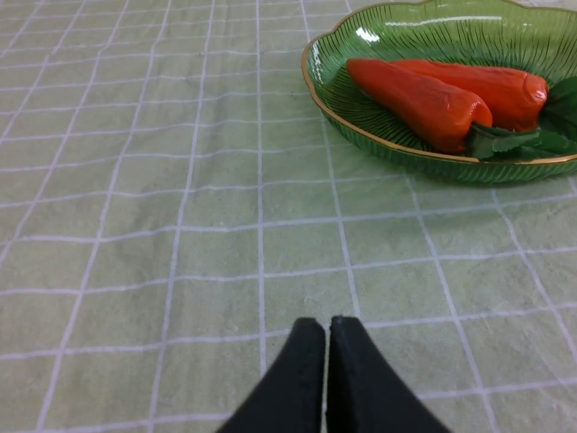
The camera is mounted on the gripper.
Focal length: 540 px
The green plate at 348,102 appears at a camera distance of 413 millimeters.
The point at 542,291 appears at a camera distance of 275 millimeters.
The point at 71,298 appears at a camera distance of 292 millimeters.
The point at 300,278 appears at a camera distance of 293 millimeters.
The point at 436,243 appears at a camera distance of 306 millimeters.
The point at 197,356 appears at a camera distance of 260 millimeters.
